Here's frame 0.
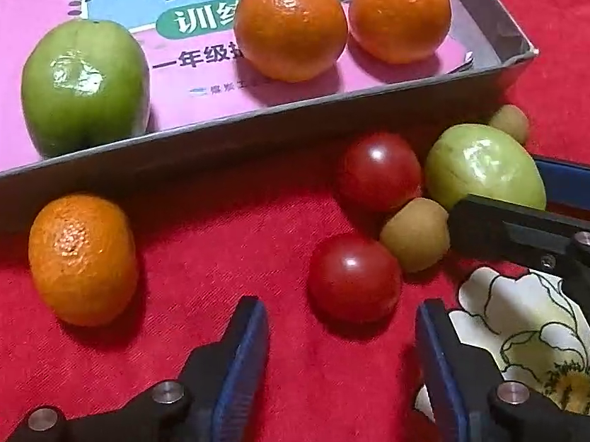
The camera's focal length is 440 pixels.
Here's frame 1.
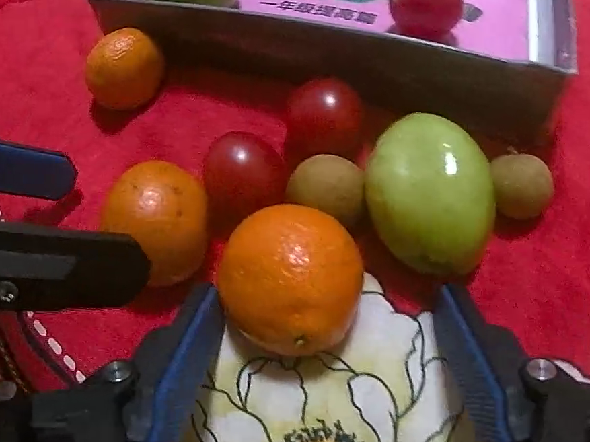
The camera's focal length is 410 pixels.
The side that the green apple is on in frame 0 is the left.
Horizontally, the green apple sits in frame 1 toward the right.
